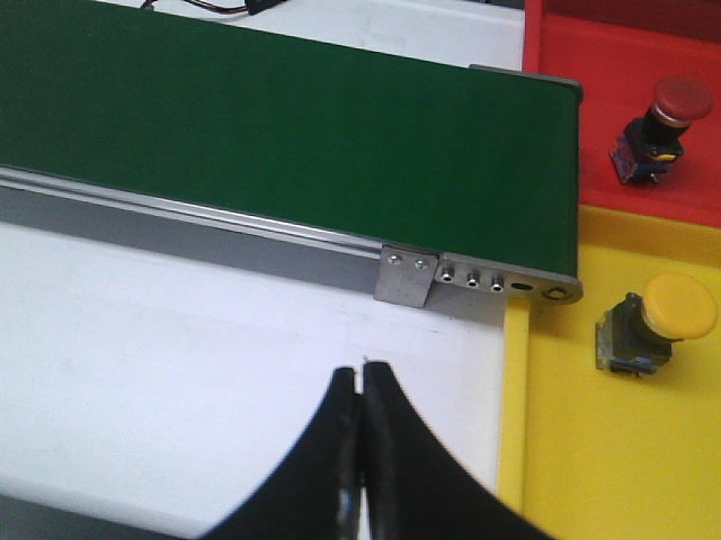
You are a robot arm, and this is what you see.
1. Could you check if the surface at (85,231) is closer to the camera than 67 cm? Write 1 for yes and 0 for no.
1
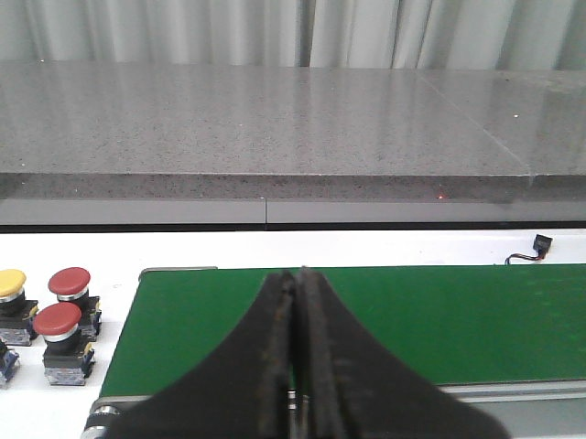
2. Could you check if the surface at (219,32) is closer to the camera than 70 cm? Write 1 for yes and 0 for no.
0
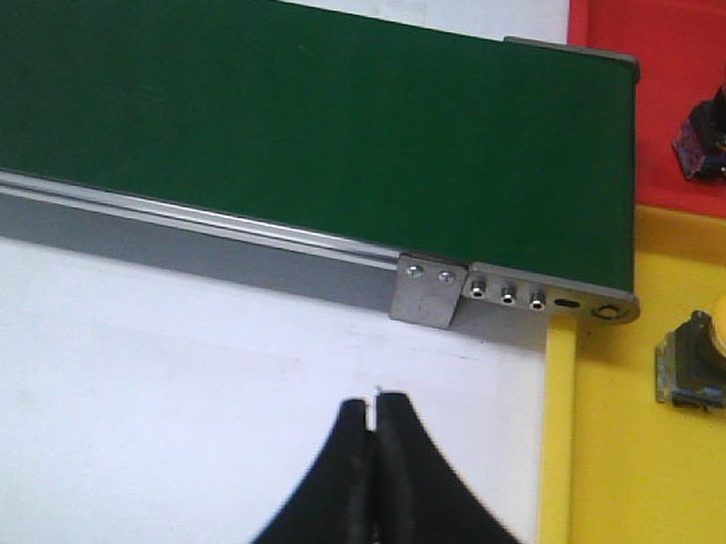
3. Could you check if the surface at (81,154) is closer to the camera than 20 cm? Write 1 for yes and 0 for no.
0
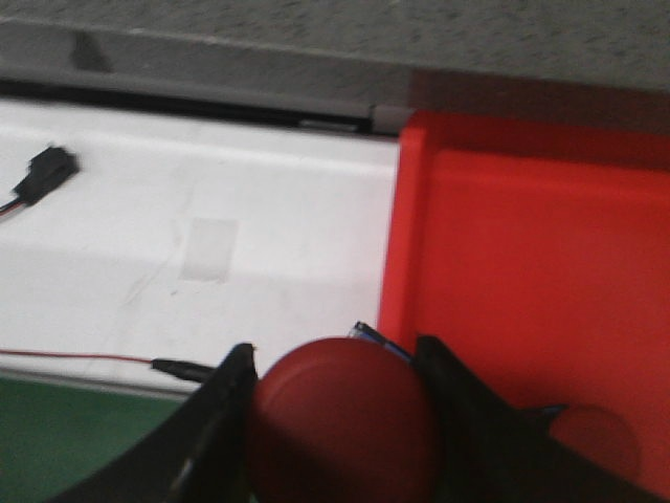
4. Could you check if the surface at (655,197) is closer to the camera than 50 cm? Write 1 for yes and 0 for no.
1
